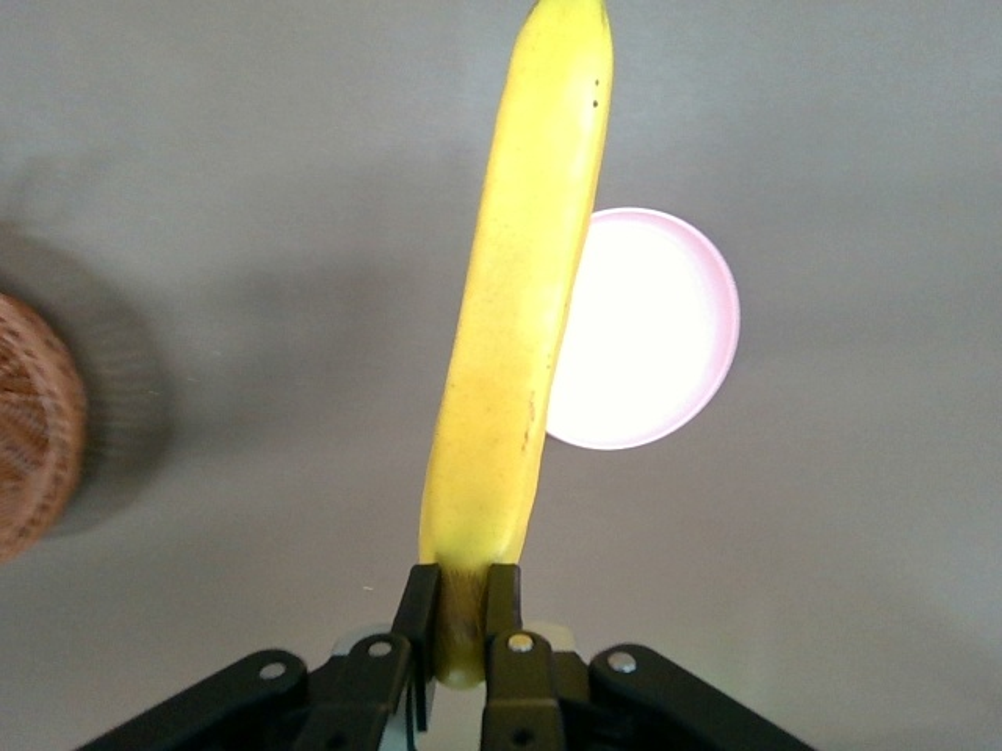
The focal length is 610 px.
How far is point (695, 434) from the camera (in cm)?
54.0
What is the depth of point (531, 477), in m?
0.153
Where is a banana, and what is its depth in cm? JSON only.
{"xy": [517, 313], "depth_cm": 14.3}
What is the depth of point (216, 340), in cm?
46.2
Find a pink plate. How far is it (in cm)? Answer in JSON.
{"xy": [666, 335], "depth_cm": 50.0}
